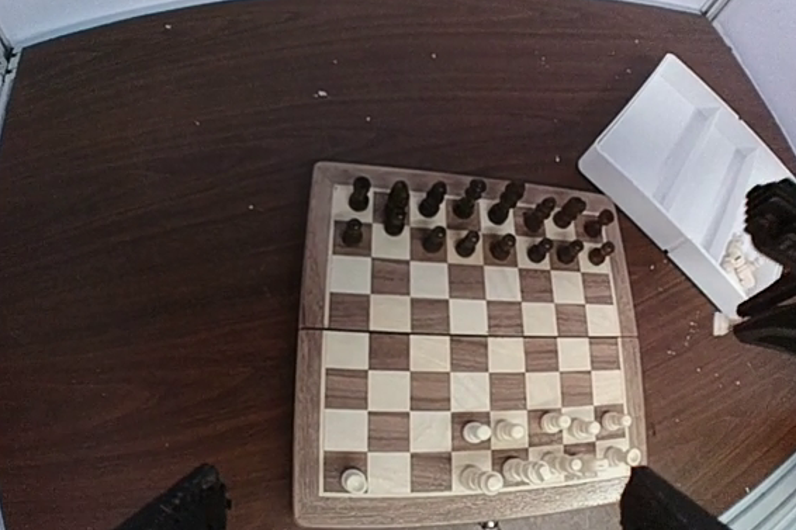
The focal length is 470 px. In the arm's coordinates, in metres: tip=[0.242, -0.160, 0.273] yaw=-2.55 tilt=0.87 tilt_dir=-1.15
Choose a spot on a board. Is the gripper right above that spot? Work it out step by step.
Board: at (422, 345)
Going straight down, the gripper lands at: (356, 469)
Error right in the image: about 0.046 m
Error up in the image: about 0.093 m
Image right, in the arm's axes = (cos(yaw), sin(yaw)) = (cos(-2.55), sin(-2.55)) = (-0.830, -0.558)
Image up, in the arm's axes = (-sin(yaw), cos(yaw)) = (0.558, -0.830)
Move = error right * image right + error up * image up = 0.046 * (-0.830, -0.558) + 0.093 * (0.558, -0.830) = (0.014, -0.103) m
Goal = tip + move = (0.242, -0.160) + (0.014, -0.103) = (0.256, -0.263) m
Distance to move = sqrt(0.014^2 + (-0.103)^2) = 0.104 m
Lined up (within 0.02 m)? 0.104 >= 0.02, so no
